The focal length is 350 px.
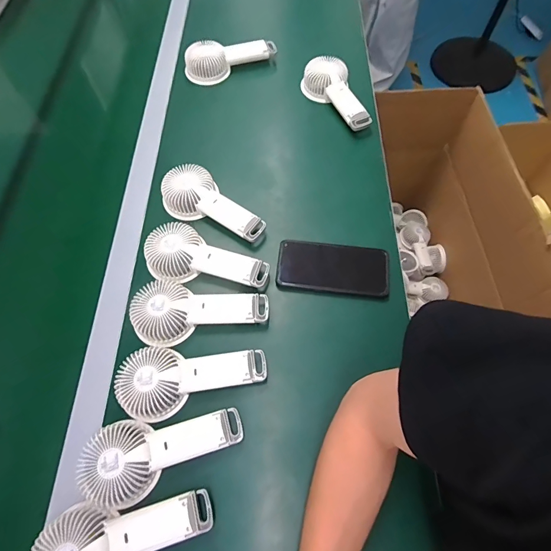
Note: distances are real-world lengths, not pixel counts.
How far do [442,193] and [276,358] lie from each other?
0.830 m

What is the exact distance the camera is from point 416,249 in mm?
1098

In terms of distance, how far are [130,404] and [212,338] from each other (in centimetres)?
12.6

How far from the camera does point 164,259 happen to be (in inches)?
19.36

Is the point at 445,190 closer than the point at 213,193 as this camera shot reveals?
No

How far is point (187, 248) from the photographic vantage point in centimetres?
49.5

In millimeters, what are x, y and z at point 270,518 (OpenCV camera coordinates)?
(-6, 314, 455)

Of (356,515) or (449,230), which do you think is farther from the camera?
(449,230)

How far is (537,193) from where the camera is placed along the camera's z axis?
120.3cm

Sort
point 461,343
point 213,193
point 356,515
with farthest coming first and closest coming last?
point 213,193 → point 356,515 → point 461,343

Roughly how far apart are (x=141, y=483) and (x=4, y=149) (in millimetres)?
836

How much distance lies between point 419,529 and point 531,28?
2.782 m

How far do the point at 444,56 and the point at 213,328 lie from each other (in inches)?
84.55

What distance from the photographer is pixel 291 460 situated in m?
0.486

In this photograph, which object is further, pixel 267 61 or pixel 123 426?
pixel 267 61

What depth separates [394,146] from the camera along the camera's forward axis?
1.079m

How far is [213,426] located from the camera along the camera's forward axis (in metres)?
0.403

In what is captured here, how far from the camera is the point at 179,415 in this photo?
43.8 centimetres

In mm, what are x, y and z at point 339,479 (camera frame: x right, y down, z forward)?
(62, 197, 340)

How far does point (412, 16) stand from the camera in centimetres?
136.3

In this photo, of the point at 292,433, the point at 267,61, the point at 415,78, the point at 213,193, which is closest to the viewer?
the point at 292,433

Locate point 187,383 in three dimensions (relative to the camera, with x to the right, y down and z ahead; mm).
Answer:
(-104, 128, 419)

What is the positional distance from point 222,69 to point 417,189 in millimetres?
722
